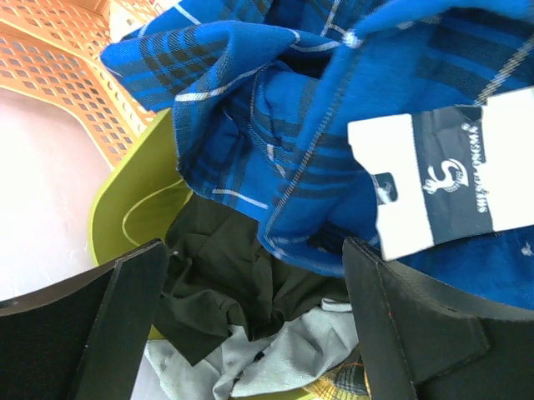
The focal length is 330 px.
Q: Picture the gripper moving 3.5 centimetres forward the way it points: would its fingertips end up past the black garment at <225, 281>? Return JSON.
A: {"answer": false}
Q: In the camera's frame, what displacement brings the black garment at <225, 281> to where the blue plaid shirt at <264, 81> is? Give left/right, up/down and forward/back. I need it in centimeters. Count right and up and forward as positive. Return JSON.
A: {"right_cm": 4.3, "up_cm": 14.0, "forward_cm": -18.2}
